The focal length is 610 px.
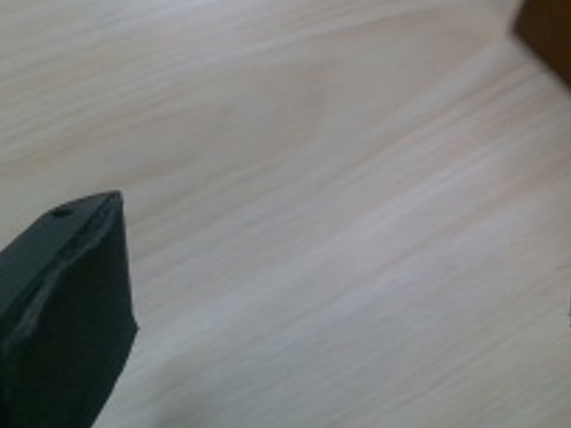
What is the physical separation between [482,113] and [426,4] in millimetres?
46

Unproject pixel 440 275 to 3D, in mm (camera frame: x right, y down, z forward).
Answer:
(37, 15, 145)

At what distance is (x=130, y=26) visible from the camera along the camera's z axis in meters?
0.18

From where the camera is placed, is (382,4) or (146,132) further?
(382,4)

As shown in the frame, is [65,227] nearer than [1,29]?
Yes

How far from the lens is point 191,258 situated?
0.15 metres

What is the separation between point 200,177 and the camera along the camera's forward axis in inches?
6.20

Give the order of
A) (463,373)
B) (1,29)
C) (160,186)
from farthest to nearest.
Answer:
1. (1,29)
2. (160,186)
3. (463,373)

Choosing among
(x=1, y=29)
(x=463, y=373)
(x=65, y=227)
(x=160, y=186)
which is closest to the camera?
(x=65, y=227)

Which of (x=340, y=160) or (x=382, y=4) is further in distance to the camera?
(x=382, y=4)

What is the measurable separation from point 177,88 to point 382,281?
0.260ft

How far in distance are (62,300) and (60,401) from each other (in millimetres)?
12

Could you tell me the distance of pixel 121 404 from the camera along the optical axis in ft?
0.42

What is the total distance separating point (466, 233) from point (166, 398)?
8.1 centimetres

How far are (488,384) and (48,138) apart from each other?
12.5 centimetres

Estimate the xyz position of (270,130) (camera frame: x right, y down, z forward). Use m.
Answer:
(-0.004, -0.023, 0.166)

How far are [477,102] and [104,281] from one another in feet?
0.41

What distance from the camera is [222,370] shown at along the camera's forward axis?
13.3 cm

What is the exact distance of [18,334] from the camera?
0.212 feet

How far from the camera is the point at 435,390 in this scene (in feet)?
0.43

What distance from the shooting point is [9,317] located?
6.5 centimetres

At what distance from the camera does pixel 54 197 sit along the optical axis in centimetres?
15.3

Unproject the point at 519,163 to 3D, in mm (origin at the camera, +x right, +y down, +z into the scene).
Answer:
(63, -14, 163)
